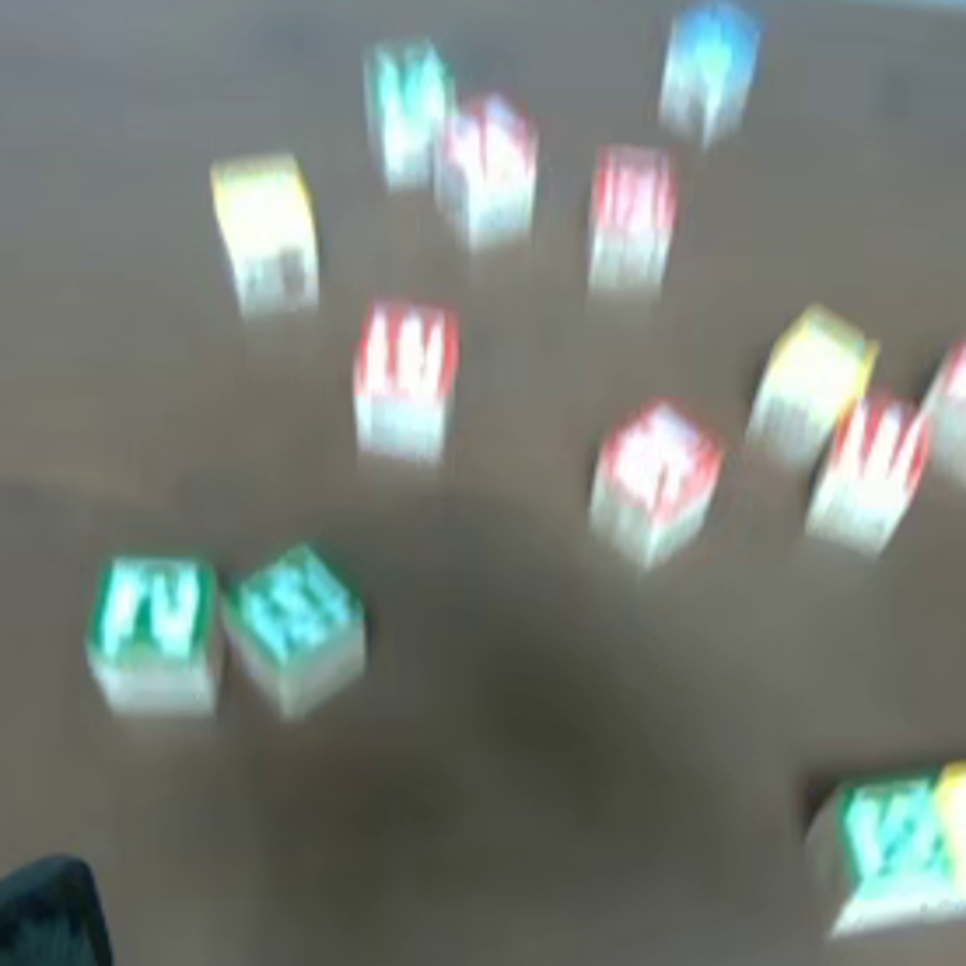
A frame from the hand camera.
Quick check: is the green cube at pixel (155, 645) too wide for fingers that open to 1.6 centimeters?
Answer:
Yep.
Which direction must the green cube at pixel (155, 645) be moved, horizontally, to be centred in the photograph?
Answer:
right
